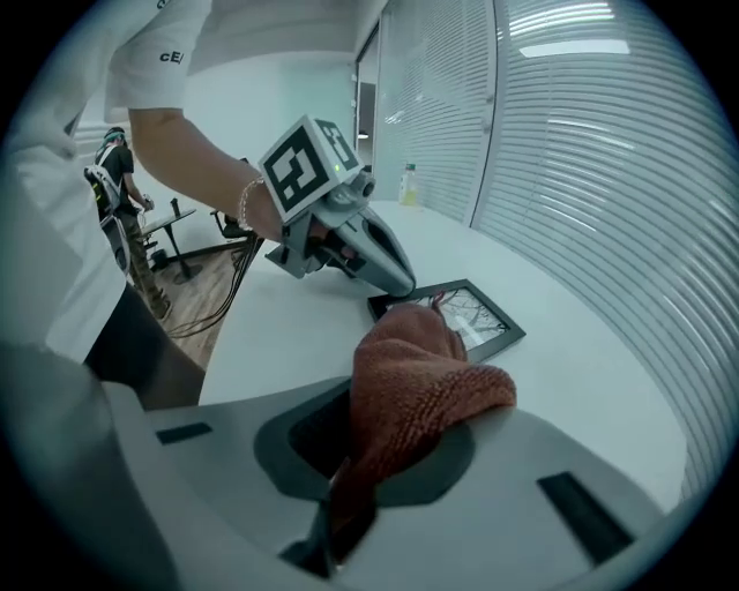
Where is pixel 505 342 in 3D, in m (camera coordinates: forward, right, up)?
(0.156, 0.144, -0.053)

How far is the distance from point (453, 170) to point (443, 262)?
1.681ft

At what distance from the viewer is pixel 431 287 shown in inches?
8.82

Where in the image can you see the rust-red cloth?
(423, 380)

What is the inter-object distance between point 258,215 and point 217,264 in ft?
8.278

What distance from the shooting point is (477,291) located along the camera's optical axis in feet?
0.729

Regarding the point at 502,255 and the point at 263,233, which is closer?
the point at 263,233

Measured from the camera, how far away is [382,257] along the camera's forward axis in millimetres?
170

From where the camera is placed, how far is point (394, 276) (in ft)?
0.572

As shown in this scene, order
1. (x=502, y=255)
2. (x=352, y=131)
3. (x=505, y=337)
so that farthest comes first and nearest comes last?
1. (x=352, y=131)
2. (x=502, y=255)
3. (x=505, y=337)

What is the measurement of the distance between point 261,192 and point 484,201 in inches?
23.96

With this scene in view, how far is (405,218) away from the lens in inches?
21.49

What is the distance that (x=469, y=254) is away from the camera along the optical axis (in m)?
0.350

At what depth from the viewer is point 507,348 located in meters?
0.159

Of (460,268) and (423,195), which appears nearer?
(460,268)

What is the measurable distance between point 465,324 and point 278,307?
219mm

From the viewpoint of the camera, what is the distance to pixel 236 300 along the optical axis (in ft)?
0.666

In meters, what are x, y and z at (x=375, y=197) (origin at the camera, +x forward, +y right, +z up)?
(1.360, 0.040, 0.801)
